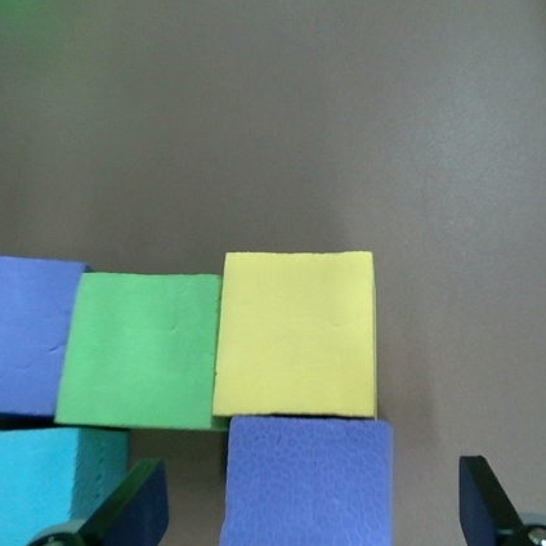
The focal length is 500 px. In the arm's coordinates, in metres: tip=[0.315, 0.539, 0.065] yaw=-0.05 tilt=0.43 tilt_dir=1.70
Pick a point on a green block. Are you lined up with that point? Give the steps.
Green block: at (139, 367)
Spot straight below the gripper: (315, 466)
Offset right in the picture ≈ -0.065 m
Offset up in the picture ≈ 0.035 m
Picture right, in the arm's axes = (cos(yaw), sin(yaw)) = (cos(-0.05), sin(-0.05)) = (0.999, -0.050)
Picture up, in the arm's axes = (-sin(yaw), cos(yaw)) = (0.050, 0.999)
Move = offset right × picture right + offset up × picture up = -0.065 × (0.999, -0.050) + 0.035 × (0.050, 0.999) = (-0.063, 0.038) m
Target = tip + move = (0.315, 0.539) + (-0.063, 0.038) = (0.252, 0.577) m
Distance to move = √((-0.063)² + 0.038²) = 0.074 m
Lined up (within 0.02 m)? 0.074 ≥ 0.02, so no
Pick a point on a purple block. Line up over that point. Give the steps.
Purple block: at (1, 309)
Spot straight below the gripper: (315, 466)
Offset right in the picture ≈ -0.121 m
Offset up in the picture ≈ 0.058 m
Picture right, in the arm's axes = (cos(yaw), sin(yaw)) = (cos(-0.05), sin(-0.05)) = (0.999, -0.050)
Picture up, in the arm's axes = (-sin(yaw), cos(yaw)) = (0.050, 0.999)
Move = offset right × picture right + offset up × picture up = -0.121 × (0.999, -0.050) + 0.058 × (0.050, 0.999) = (-0.118, 0.064) m
Target = tip + move = (0.315, 0.539) + (-0.118, 0.064) = (0.197, 0.603) m
Distance to move = √((-0.118)² + 0.064²) = 0.134 m
Lined up already (within 0.02 m)? 0.134 ≥ 0.02, so no
